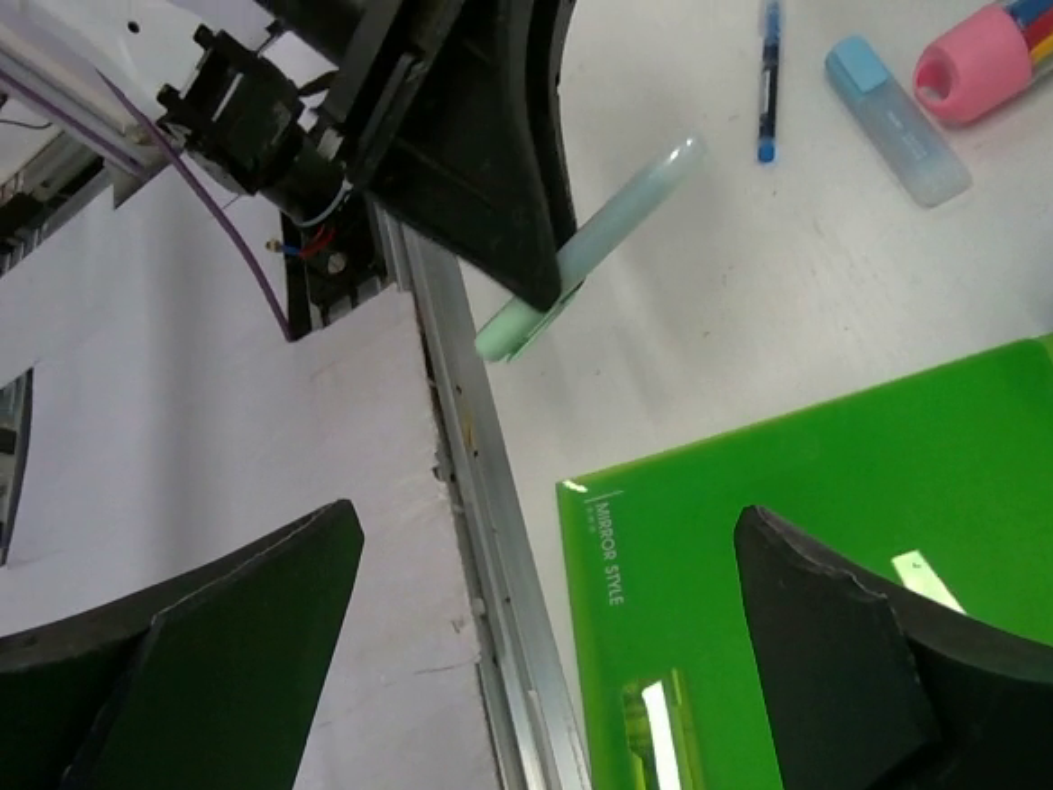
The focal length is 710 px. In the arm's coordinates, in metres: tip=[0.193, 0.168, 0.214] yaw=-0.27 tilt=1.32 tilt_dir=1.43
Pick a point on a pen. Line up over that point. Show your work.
Pen: at (772, 56)
Spot straight below the gripper: (769, 637)
Error right in the image ≈ 0.038 m
Error up in the image ≈ 0.331 m
Image right, in the arm's axes = (cos(yaw), sin(yaw)) = (cos(-0.27), sin(-0.27)) = (0.964, -0.267)
Image up, in the arm's axes = (-sin(yaw), cos(yaw)) = (0.267, 0.964)
Move = error right × image right + error up × image up = 0.038 × (0.964, -0.267) + 0.331 × (0.267, 0.964) = (0.125, 0.309) m
Target = tip + move = (0.193, 0.168) + (0.125, 0.309) = (0.318, 0.477) m
Length of the move = √(0.125² + 0.309²) = 0.333 m
Already lined up (within 0.02 m)? 0.333 ≥ 0.02, so no
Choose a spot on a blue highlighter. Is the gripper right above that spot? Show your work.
Blue highlighter: at (897, 118)
Spot straight below the gripper: (769, 637)
Error right in the image ≈ 0.094 m
Error up in the image ≈ 0.248 m
Image right, in the arm's axes = (cos(yaw), sin(yaw)) = (cos(-0.27), sin(-0.27)) = (0.964, -0.267)
Image up, in the arm's axes = (-sin(yaw), cos(yaw)) = (0.267, 0.964)
Move = error right × image right + error up × image up = 0.094 × (0.964, -0.267) + 0.248 × (0.267, 0.964) = (0.157, 0.214) m
Target = tip + move = (0.193, 0.168) + (0.157, 0.214) = (0.350, 0.382) m
Length of the move = √(0.157² + 0.214²) = 0.265 m
Lined up (within 0.02 m)? 0.265 ≥ 0.02, so no
